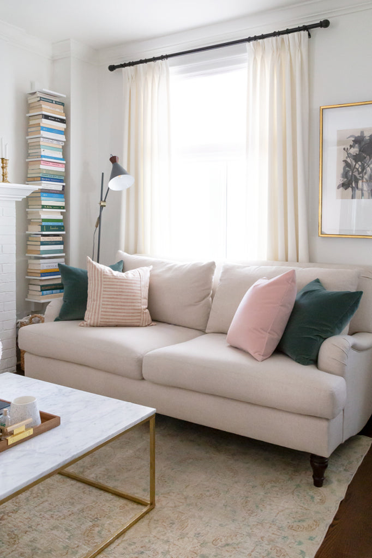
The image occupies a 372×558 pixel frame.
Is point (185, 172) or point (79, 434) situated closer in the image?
point (79, 434)

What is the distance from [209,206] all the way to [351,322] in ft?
4.95

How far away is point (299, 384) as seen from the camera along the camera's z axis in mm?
2152

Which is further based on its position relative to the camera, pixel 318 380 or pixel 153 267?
pixel 153 267

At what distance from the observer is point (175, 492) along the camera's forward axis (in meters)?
2.12

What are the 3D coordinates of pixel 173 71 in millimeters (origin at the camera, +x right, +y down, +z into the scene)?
(-96, -1627, 3836)

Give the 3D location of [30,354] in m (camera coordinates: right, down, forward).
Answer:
(-0.99, 0.48, 3.13)

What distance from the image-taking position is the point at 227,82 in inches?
144

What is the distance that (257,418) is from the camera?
2.30 m

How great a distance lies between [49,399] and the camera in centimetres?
206

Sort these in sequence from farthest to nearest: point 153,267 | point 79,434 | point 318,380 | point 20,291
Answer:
point 20,291 > point 153,267 > point 318,380 > point 79,434

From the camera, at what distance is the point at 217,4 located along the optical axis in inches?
130

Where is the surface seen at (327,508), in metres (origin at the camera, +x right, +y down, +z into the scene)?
(0.58, 0.94, 2.00)

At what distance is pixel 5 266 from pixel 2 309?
32 cm

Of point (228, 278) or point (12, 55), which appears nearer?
point (228, 278)

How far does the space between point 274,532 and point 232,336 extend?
3.22 feet

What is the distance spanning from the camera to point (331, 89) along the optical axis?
3211mm

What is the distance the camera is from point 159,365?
2559 mm

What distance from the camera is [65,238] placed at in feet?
13.8

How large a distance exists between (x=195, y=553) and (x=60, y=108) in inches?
136

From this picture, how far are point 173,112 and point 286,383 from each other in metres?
2.54

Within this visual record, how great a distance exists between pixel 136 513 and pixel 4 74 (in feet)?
10.9

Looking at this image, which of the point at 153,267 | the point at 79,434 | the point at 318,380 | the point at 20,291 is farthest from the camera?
the point at 20,291
